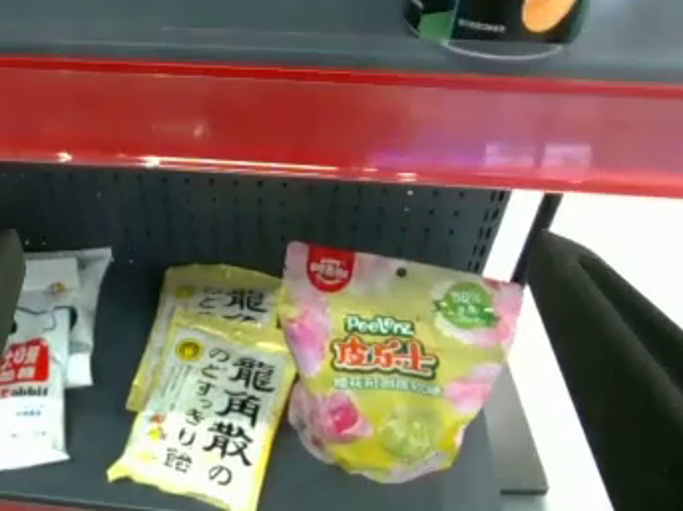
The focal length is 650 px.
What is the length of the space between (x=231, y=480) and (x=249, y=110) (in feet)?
1.31

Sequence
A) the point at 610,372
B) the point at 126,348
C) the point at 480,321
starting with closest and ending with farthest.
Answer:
the point at 610,372 < the point at 480,321 < the point at 126,348

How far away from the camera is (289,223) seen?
27.84 inches

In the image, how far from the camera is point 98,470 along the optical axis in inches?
21.69

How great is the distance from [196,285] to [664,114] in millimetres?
534

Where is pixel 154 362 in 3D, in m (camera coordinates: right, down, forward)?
(-0.185, 0.108, 0.626)

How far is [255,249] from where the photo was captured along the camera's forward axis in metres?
0.73

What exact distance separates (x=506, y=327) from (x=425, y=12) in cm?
29.8

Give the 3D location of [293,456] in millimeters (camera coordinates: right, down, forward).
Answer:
(-44, 184, 591)

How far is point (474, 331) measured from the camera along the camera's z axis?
0.50 metres

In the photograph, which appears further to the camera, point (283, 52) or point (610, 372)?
point (283, 52)

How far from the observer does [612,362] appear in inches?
4.14

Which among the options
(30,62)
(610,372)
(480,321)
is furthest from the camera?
(480,321)

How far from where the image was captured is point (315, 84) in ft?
0.78

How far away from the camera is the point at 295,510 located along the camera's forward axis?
0.56 metres

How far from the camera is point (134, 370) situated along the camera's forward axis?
63.5 cm

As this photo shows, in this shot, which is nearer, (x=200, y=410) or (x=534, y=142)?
(x=534, y=142)

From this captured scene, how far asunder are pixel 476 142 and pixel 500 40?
3.6 centimetres

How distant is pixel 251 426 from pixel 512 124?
1.364ft

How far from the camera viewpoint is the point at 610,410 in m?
0.11

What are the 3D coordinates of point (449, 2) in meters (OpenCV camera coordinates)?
(0.036, -0.088, 0.242)

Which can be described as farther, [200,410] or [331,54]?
[200,410]

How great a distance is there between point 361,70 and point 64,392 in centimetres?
49.8
